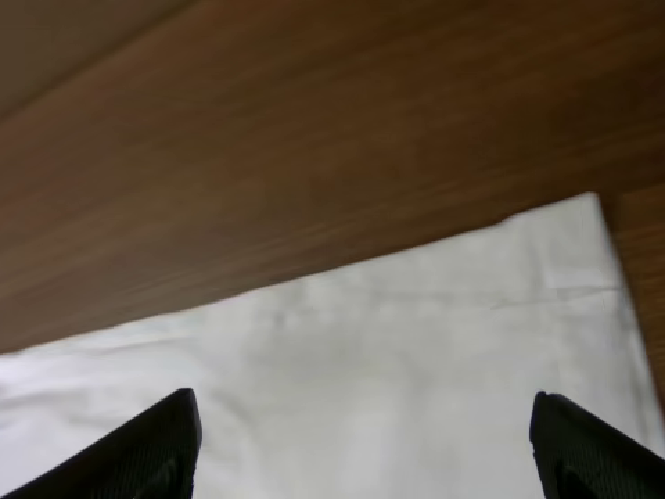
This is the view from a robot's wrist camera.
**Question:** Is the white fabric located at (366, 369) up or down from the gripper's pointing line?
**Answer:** down

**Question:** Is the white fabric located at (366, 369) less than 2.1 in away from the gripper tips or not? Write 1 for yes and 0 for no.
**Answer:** 0

